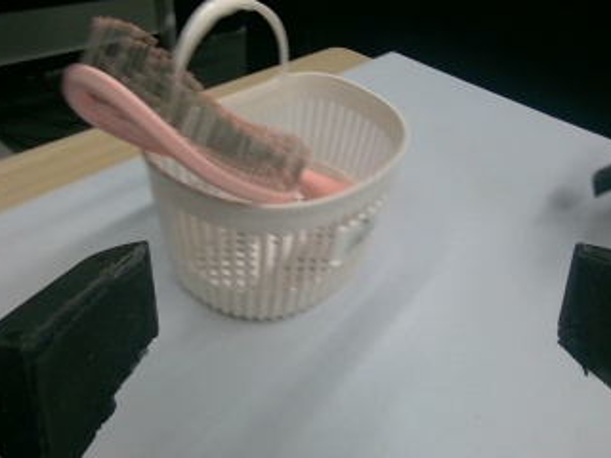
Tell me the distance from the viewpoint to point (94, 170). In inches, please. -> Around 15.2 inches.
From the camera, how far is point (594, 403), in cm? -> Close to 24.6 centimetres.
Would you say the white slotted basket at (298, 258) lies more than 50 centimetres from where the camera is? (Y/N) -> N.
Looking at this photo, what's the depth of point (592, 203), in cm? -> Estimated at 40.2 centimetres.
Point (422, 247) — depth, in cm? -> The camera is 33.2 centimetres from point (422, 247).
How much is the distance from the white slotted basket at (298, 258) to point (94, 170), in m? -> Close to 0.259 metres.
